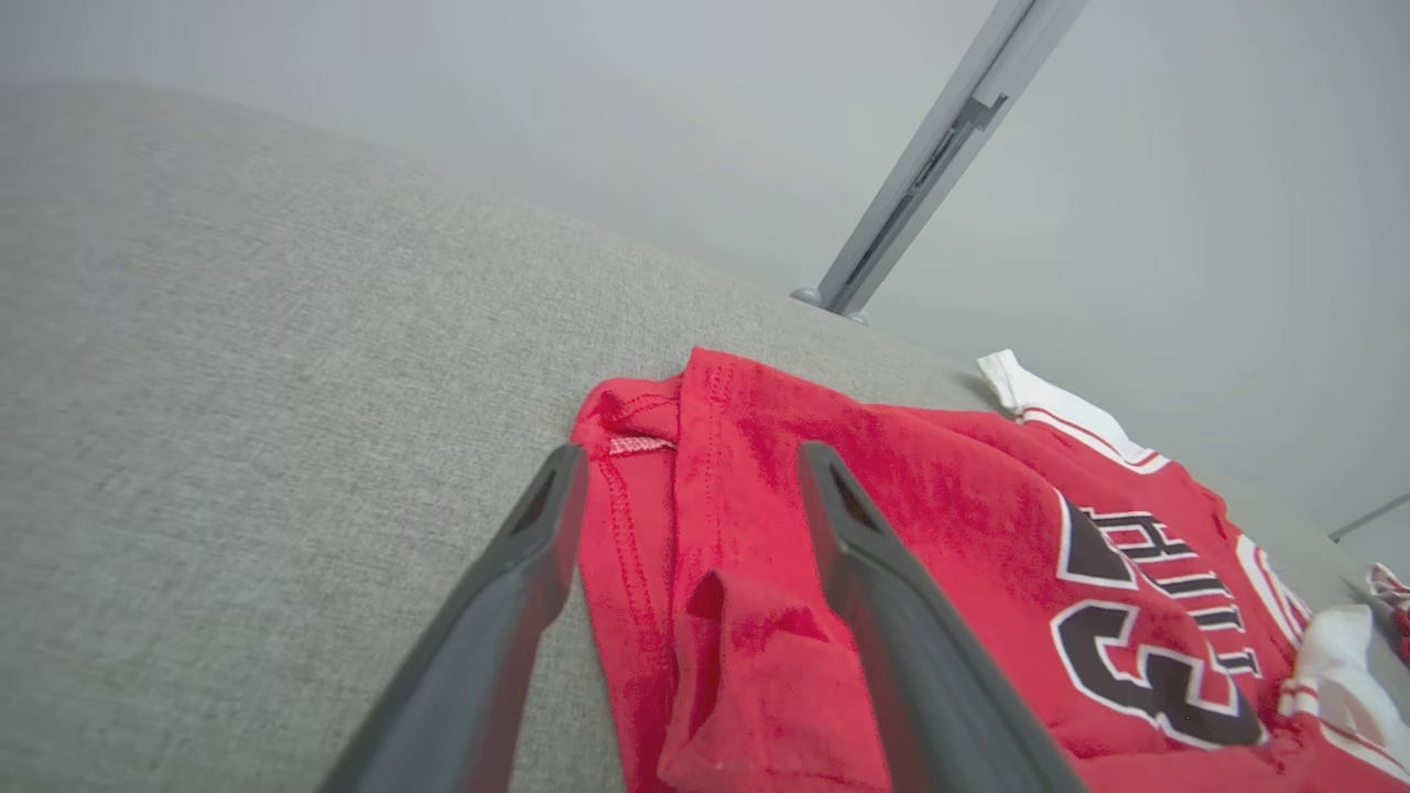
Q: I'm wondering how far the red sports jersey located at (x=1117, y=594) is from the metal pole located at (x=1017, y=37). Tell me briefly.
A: Around 54.0 cm.
